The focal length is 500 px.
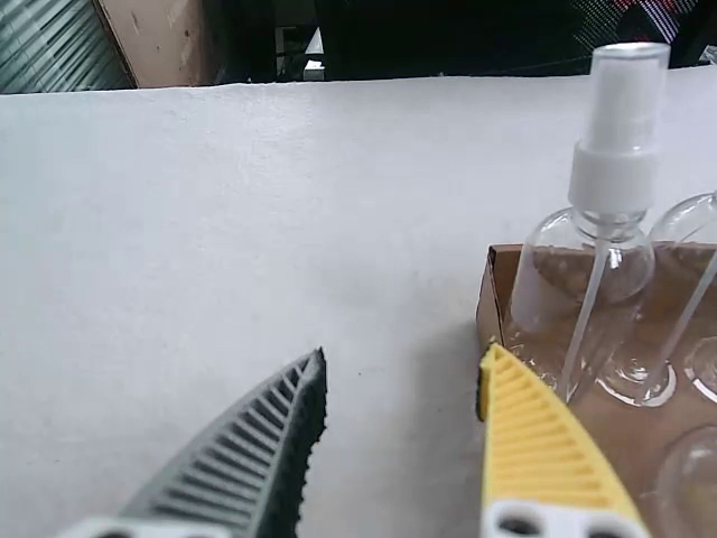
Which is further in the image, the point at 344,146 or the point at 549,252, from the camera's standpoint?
the point at 344,146

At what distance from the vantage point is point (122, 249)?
30.4 centimetres

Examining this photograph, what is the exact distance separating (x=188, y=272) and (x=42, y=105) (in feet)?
0.828

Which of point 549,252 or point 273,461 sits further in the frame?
point 549,252

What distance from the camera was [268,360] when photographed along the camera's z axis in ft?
0.821

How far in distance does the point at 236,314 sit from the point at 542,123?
0.880 feet

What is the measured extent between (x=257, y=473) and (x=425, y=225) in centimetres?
24.1

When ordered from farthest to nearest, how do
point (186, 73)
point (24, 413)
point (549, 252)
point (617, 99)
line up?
point (186, 73) → point (24, 413) → point (549, 252) → point (617, 99)

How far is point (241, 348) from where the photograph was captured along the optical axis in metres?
0.255

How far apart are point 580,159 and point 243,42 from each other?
61.02 inches

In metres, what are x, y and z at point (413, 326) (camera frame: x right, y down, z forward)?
(0.028, 0.029, 0.262)

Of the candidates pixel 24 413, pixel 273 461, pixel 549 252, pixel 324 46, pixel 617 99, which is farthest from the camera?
pixel 324 46

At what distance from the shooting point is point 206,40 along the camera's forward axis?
1.294m

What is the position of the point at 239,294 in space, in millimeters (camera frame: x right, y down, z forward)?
(-66, 13, 279)

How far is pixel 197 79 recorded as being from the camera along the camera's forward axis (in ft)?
4.100

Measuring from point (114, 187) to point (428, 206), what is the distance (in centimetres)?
21.2

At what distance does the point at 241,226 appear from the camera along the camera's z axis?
12.41 inches

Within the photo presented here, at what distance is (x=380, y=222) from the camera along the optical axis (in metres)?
0.315

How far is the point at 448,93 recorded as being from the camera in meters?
0.415

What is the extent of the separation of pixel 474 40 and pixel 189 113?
13.28 inches

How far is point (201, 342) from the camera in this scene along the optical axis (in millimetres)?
258

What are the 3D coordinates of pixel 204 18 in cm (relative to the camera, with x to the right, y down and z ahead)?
(-39.3, -64.0, 128.8)

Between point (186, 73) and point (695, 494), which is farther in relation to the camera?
point (186, 73)
